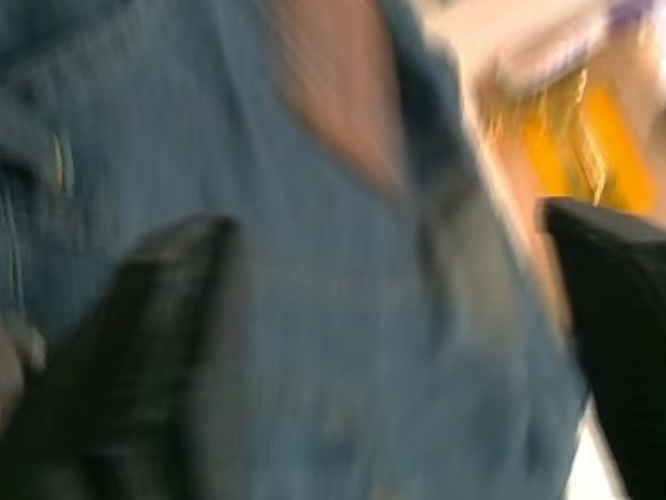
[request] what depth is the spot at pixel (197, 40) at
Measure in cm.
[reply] about 26.0 cm
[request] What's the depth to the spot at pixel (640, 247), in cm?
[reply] about 7.9 cm
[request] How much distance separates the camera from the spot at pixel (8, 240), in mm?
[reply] about 156 mm
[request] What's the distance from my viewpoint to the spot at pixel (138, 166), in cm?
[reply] about 20.8 cm
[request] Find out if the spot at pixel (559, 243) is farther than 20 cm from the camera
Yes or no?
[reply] no
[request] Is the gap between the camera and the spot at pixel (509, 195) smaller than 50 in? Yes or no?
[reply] yes
